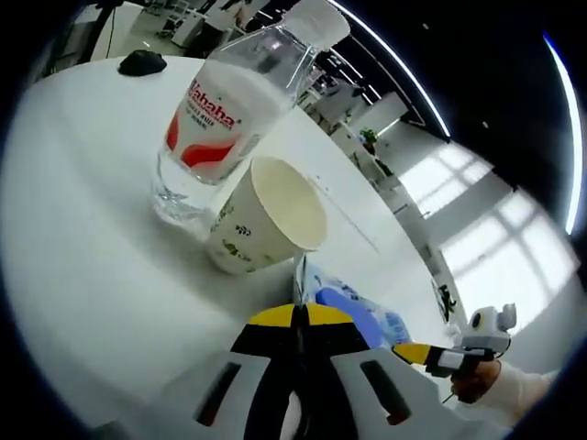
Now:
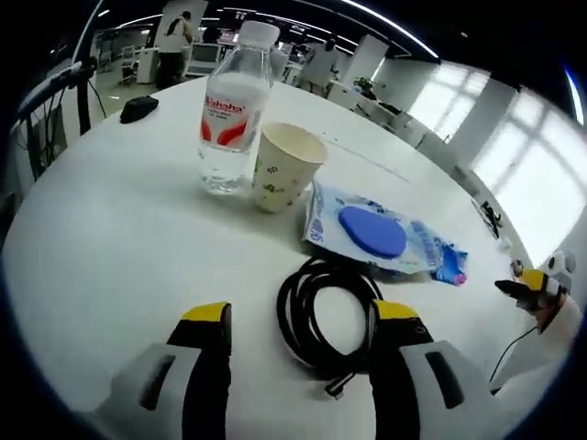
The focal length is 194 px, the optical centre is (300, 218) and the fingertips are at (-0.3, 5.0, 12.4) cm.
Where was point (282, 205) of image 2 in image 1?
[241, 270]
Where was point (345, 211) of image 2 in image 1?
[322, 292]
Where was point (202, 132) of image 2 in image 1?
[168, 132]
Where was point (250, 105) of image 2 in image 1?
[250, 122]
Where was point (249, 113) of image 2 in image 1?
[242, 133]
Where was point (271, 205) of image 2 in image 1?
[226, 265]
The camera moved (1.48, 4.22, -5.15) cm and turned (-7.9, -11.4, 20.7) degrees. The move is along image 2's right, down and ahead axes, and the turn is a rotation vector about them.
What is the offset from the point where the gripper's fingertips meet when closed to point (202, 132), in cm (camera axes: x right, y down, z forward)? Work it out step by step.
Match in image 1: (168, 132)
Lens distortion: too large to triangulate
Depth ≈ 14.6 cm
Right of the camera ≈ -8.8 cm
Down from the camera ≈ -7.8 cm
From the fingertips = (right, down, depth) − fingertips = (-8.8, -7.8, 14.6) − (-0.3, 5.0, 12.4) = (-8.5, -12.8, 2.2) cm
Between the fingers? no
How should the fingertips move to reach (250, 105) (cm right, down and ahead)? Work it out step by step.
Match in image 1: (250, 122)
Lens distortion: too large to triangulate
Depth ≈ 13.3 cm
Right of the camera ≈ -4.0 cm
Down from the camera ≈ -9.0 cm
From the fingertips = (right, down, depth) − fingertips = (-4.0, -9.0, 13.3) − (-0.3, 5.0, 12.4) = (-3.7, -14.0, 0.9) cm
Between the fingers? no
